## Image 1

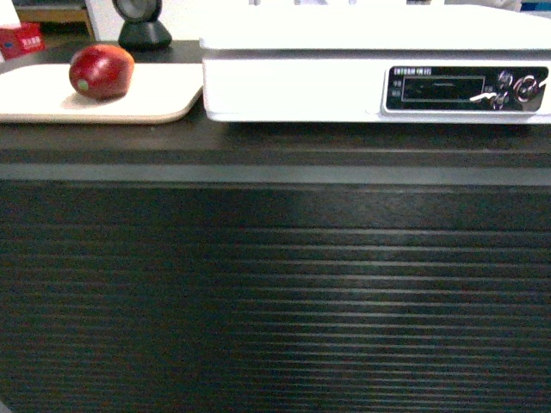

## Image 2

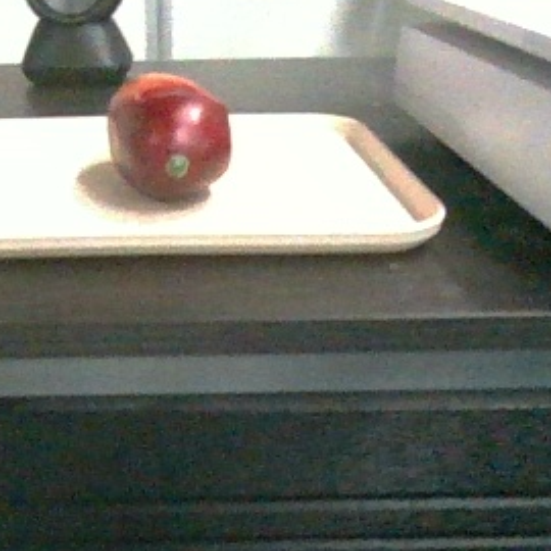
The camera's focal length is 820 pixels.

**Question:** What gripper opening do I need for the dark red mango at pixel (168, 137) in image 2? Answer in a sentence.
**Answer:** To fit around the dark red mango at pixel (168, 137) in image 2, the fingers should spread 0.063 m.

